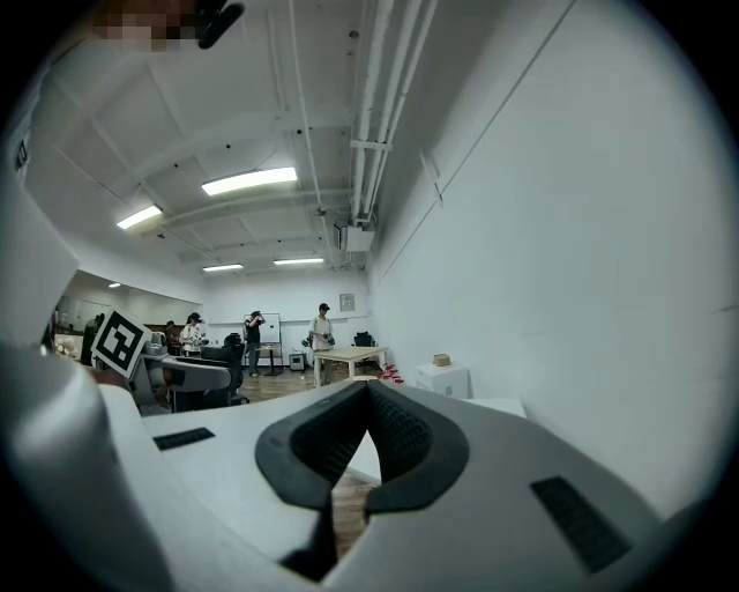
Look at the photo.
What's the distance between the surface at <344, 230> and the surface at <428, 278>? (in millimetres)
2108 millimetres
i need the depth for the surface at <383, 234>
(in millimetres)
3352 millimetres
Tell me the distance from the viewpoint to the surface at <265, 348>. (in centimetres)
450.6 centimetres
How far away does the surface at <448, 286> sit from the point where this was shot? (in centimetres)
133.4 centimetres
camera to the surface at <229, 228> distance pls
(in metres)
3.340 metres
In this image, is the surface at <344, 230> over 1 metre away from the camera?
yep
